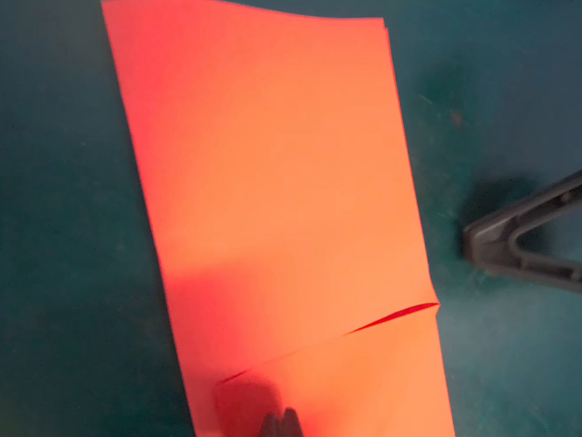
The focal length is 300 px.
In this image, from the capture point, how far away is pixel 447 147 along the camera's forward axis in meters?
0.127

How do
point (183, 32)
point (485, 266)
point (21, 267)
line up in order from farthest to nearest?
point (485, 266), point (183, 32), point (21, 267)

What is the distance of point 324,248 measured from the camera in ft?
0.336

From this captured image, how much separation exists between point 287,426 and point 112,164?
0.279 ft

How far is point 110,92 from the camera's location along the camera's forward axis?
0.085m

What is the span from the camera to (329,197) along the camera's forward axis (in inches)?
4.14

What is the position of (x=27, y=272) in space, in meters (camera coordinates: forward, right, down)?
(0.074, -0.069, 0.013)

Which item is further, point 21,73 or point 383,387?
point 383,387

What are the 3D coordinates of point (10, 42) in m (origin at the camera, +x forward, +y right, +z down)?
(0.078, -0.074, -0.043)

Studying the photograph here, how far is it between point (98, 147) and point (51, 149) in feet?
0.037

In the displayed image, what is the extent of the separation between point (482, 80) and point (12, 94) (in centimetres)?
17.0

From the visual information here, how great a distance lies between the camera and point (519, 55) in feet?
0.483

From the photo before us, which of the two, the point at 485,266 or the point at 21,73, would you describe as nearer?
the point at 21,73

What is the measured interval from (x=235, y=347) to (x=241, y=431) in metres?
0.025

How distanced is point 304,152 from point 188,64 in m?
0.044

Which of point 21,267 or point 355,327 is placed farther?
point 355,327

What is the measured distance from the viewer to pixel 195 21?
9.5 cm

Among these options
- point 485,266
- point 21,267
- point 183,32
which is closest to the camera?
point 21,267

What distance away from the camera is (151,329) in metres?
0.082

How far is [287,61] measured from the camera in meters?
0.105

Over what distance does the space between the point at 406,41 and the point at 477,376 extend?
0.434 feet

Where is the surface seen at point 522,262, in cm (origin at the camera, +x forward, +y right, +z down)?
(11.3, 8.7, 1.6)

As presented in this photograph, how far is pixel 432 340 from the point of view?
0.377 feet
